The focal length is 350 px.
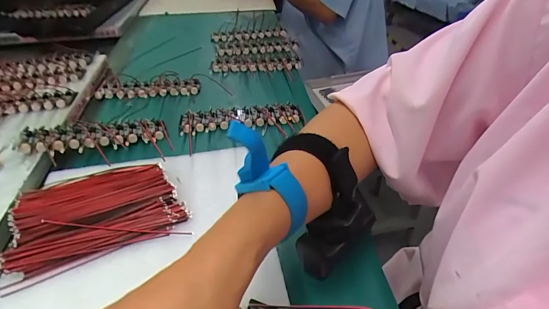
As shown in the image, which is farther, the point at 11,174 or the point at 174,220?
the point at 11,174

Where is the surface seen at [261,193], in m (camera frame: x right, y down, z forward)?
(-0.008, 0.023, 0.205)

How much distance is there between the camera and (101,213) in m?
0.311

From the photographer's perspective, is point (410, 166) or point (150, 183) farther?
point (150, 183)

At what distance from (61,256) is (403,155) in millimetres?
282

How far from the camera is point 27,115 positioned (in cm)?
46.0

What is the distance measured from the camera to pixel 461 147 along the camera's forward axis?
251 mm

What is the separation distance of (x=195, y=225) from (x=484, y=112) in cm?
24.2

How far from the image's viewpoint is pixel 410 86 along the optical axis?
0.248 m

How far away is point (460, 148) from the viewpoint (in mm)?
251

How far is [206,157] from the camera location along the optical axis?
39.5 centimetres

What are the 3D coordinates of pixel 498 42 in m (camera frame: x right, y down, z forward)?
(0.136, -0.068, 0.209)

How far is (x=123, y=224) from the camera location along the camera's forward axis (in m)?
0.304

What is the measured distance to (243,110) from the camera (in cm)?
48.3

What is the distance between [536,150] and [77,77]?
58.4 cm

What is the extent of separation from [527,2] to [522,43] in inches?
0.89

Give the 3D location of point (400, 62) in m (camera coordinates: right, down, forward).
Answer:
(0.098, -0.071, 0.267)

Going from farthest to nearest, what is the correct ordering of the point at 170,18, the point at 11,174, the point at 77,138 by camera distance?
the point at 170,18 > the point at 77,138 > the point at 11,174

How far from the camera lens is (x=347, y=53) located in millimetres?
1205

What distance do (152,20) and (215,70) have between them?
389 millimetres

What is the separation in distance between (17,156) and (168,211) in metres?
0.203

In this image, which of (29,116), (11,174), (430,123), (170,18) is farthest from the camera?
(170,18)

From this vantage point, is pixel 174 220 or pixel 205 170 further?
pixel 205 170
